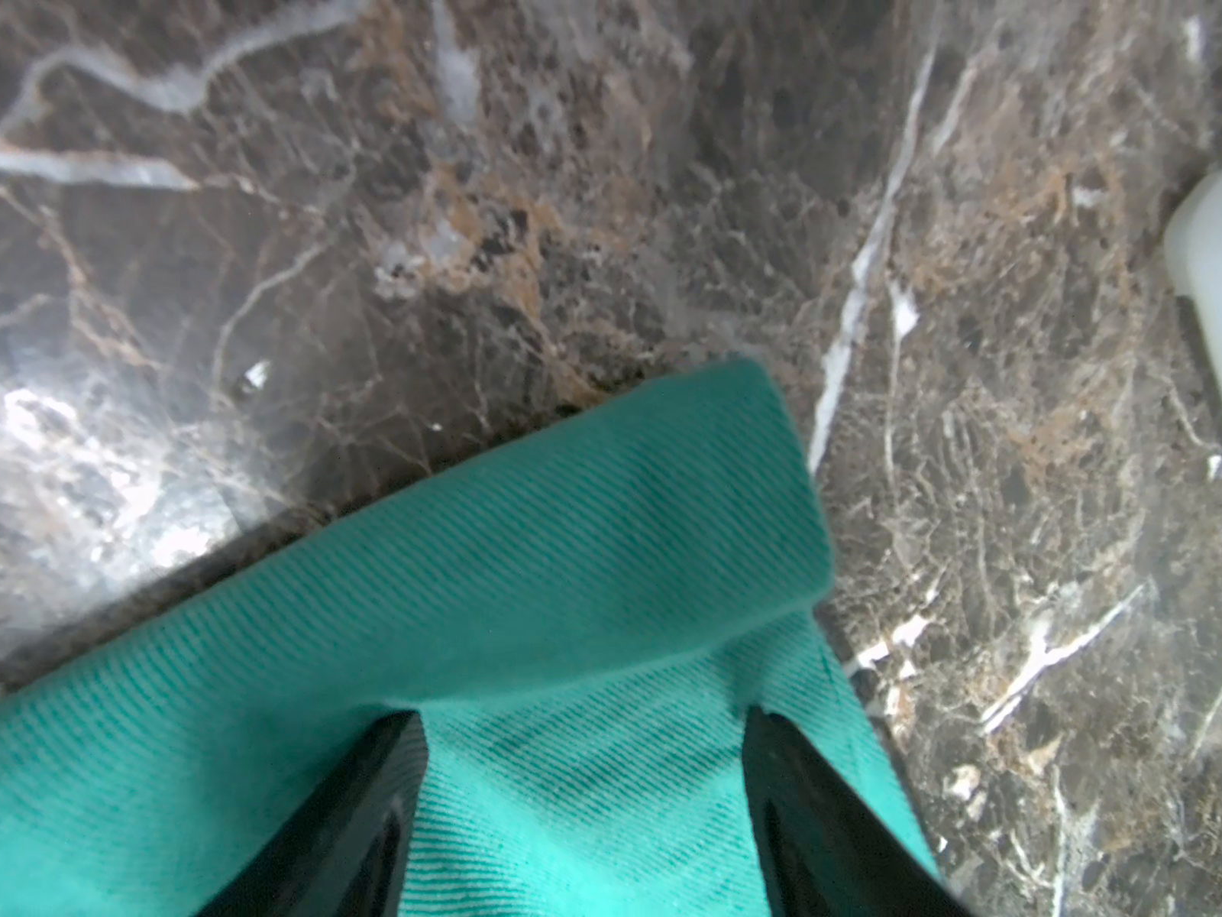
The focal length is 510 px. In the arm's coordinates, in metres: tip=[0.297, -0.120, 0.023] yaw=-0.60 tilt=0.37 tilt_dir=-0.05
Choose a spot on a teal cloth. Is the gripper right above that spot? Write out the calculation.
Teal cloth: at (572, 597)
Spot straight below the gripper: (574, 723)
Gap right in the image ≈ -0.001 m
Gap up in the image ≈ 0.028 m
Image right, in the arm's axes = (cos(yaw), sin(yaw)) = (cos(-0.60), sin(-0.60)) = (0.825, -0.565)
Image up, in the arm's axes = (-sin(yaw), cos(yaw)) = (0.565, 0.825)
Move = gap right · image right + gap up · image up = -0.001 · (0.825, -0.565) + 0.028 · (0.565, 0.825) = (0.015, 0.024) m
Goal = tip + move = (0.297, -0.120) + (0.015, 0.024) = (0.312, -0.096) m
Length of the move = √(0.015² + 0.024²) = 0.028 m
Lined up (within 0.02 m)? 0.028 ≥ 0.02, so no
